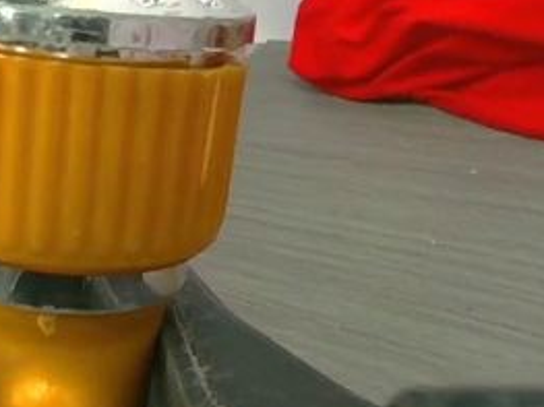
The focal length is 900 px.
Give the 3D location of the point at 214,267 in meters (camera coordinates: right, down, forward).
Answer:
(-0.038, 0.040, 0.566)

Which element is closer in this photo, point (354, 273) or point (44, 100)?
point (44, 100)

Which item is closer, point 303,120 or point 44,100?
point 44,100

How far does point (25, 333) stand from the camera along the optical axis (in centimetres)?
9.8

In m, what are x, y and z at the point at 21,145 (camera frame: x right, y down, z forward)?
(-0.025, -0.006, 0.088)

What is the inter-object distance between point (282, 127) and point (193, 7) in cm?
60.5

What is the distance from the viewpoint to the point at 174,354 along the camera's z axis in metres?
0.098

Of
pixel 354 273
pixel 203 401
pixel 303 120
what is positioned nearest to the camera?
pixel 203 401

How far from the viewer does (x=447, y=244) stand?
53.4cm

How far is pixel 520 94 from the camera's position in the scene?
619mm

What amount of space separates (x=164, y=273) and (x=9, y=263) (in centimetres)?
1.9

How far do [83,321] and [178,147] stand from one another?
0.89 inches

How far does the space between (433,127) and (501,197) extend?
10.0cm

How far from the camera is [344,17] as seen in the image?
0.692 m

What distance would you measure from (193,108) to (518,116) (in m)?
0.542

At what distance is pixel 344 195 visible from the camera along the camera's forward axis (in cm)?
60.1

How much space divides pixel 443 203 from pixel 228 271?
5.27 inches

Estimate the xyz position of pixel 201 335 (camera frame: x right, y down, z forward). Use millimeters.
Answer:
(-8, 15, 102)

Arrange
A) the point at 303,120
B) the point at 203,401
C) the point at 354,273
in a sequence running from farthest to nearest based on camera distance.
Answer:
the point at 303,120 > the point at 354,273 > the point at 203,401

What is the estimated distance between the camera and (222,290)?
0.545m

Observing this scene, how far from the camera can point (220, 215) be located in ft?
0.347

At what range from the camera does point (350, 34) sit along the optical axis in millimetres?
685
